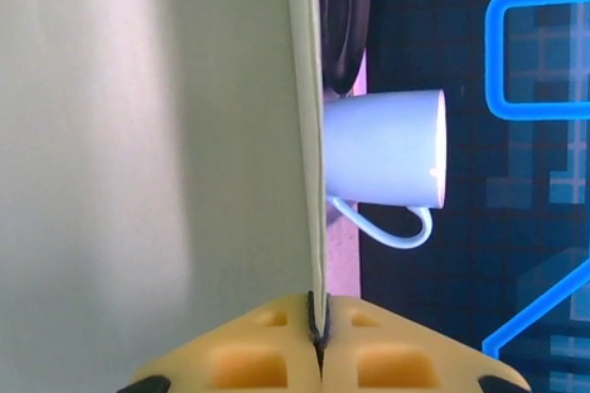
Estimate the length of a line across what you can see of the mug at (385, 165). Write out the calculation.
Real size ≈ 11.5 cm
Edge pixels: (385, 93), (385, 243)
Size in pixels = 243 − 93 = 150 px
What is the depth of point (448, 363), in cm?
6.5
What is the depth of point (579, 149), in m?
0.498
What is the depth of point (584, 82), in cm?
48.8
